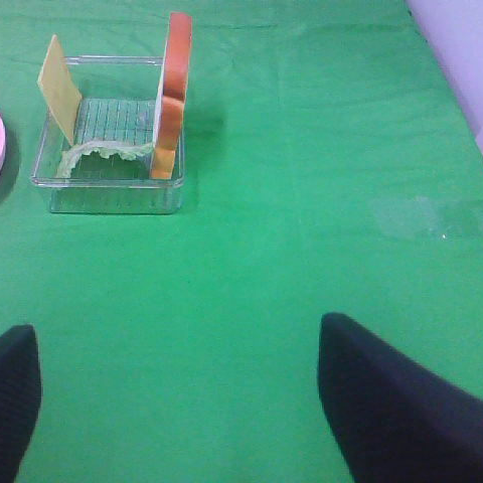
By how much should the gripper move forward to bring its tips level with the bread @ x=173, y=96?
32.2 centimetres
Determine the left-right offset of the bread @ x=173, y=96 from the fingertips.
0.8 centimetres to the right
